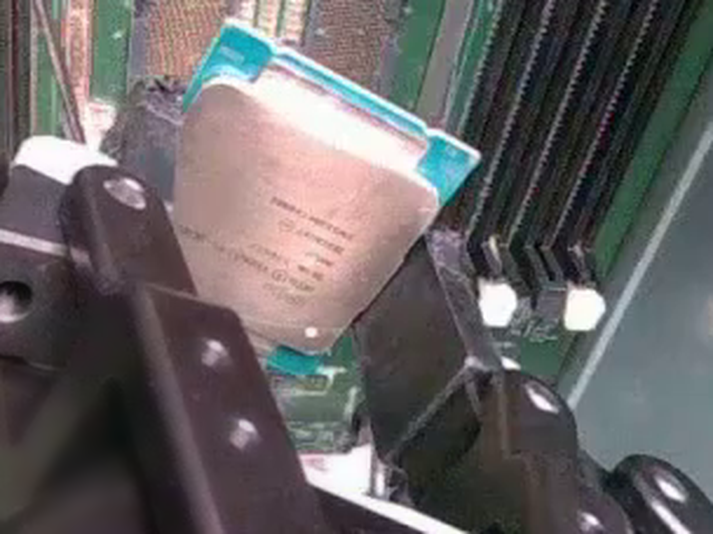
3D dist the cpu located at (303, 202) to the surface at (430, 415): 3.8 centimeters
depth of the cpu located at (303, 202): 14.4 centimeters
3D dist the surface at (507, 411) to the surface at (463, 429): 0.7 centimeters
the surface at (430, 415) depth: 12.9 centimeters
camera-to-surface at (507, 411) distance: 11.6 centimeters
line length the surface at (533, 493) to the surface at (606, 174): 12.5 centimeters
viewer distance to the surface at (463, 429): 12.1 centimeters
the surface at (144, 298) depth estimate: 8.5 centimeters
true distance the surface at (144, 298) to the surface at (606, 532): 5.2 centimeters
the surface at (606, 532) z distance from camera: 9.7 centimeters
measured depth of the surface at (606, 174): 21.0 centimeters
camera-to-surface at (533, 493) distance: 9.8 centimeters
